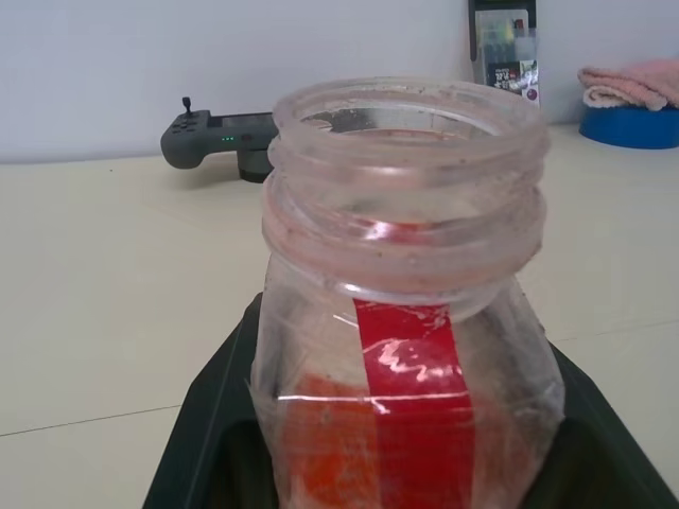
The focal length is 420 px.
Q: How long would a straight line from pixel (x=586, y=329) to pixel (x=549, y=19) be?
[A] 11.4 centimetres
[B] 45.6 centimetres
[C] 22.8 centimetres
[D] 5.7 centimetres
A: B
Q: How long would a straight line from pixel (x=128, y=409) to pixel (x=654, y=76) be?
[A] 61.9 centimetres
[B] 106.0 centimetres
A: A
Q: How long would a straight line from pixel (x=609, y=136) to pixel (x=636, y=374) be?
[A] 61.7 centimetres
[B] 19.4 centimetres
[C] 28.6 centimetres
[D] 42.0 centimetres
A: D
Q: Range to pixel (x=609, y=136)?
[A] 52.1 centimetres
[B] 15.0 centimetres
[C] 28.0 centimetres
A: A
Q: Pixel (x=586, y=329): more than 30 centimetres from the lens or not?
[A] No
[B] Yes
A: A
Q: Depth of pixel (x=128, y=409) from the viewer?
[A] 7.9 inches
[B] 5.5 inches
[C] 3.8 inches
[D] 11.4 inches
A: A
